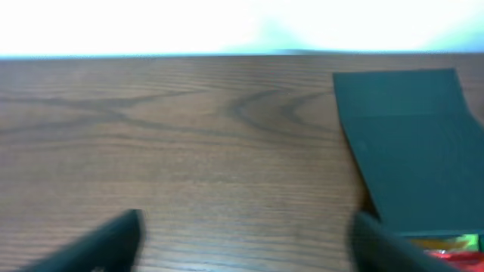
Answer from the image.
The off-center distance of the lid seen at (414, 131) from the gripper centerline is 0.246 meters right.
The along-axis distance from the fingertips to the lid seen at (414, 131) works out to 0.251 meters.
